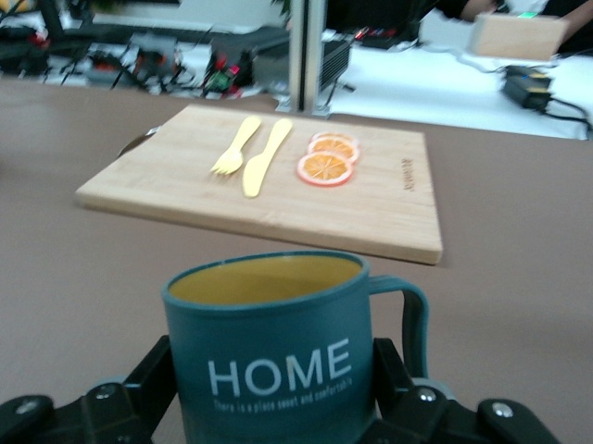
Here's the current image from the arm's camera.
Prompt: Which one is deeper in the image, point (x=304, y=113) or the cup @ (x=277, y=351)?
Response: point (x=304, y=113)

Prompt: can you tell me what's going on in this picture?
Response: a black gripper is around a teal mug that says home, with a wooden board holding a fork, a knife and citrus slices on the table behind it, and some cables and electronics in the background.

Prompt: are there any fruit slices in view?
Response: yes, some orange citrus slices

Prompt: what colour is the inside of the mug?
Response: the inside of the mug is a mustard yellow.

